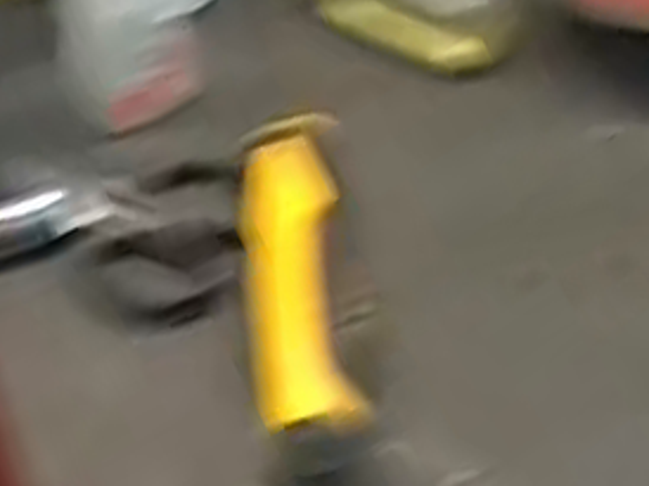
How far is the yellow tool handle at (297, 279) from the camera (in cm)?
48.2
